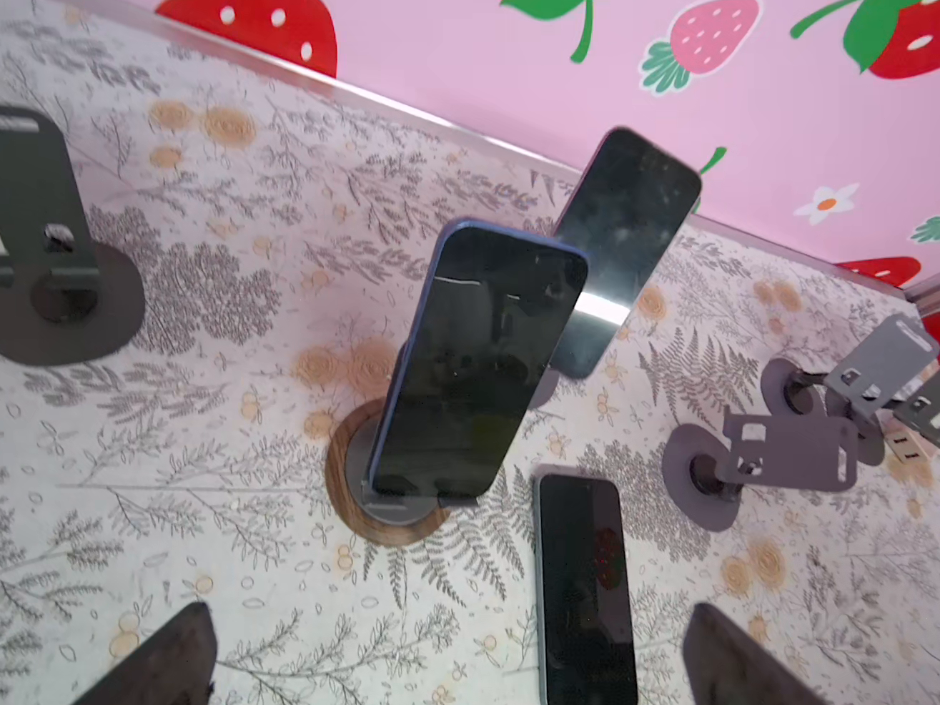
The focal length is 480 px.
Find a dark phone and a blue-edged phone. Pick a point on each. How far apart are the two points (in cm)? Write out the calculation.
Dark phone: at (637, 195), depth ≈ 30.7 cm
Blue-edged phone: at (503, 284), depth ≈ 20.8 cm
Difference across the image ≈ 11.7 cm
Depth difference = 30.7 - 20.8 = 9.9 cm
Total distance = sqrt(difference across the image^2 + depth difference^2) = sqrt(11.7^2 + 9.9^2) = 15.3 cm
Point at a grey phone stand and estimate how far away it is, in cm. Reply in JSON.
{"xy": [41, 308], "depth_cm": 29.0}
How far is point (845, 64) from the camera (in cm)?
43.5
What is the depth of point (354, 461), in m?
0.315
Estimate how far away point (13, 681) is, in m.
0.232
